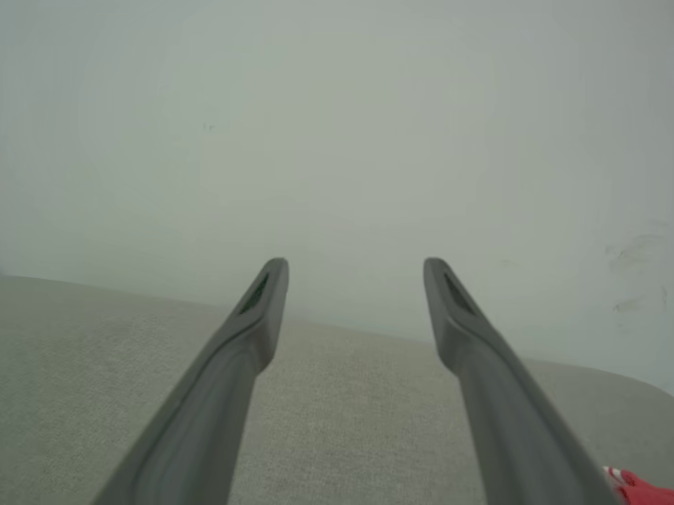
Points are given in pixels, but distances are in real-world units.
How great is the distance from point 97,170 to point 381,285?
0.63 meters

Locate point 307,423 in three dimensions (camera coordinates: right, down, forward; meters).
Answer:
(-0.026, 0.150, 0.304)

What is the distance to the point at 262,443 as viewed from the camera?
0.925 ft

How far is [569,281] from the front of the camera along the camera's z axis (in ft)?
1.83

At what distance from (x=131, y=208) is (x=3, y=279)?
242mm

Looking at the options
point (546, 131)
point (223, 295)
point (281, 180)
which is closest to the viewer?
point (546, 131)

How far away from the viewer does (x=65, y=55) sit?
2.138ft

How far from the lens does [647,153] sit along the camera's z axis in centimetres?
47.3

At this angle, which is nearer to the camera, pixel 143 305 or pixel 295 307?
pixel 143 305

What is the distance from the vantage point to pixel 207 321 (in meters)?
0.47

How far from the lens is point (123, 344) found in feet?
1.32

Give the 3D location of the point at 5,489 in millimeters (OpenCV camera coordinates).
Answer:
(-231, 166, 234)

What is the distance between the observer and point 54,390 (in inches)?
12.83

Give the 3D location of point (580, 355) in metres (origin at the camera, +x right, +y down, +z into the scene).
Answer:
(0.434, 0.184, 0.590)

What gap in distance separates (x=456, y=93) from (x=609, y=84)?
213 millimetres

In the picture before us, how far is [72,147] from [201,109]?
1.049ft

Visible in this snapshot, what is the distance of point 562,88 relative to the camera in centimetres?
47.6

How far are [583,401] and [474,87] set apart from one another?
442 millimetres

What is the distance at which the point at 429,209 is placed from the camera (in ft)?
1.89

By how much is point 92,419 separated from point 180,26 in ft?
1.98

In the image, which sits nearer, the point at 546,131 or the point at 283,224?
the point at 546,131

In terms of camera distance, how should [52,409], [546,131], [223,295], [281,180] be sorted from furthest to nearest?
[223,295] → [281,180] → [546,131] → [52,409]

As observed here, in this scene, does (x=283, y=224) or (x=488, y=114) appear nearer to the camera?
(x=488, y=114)
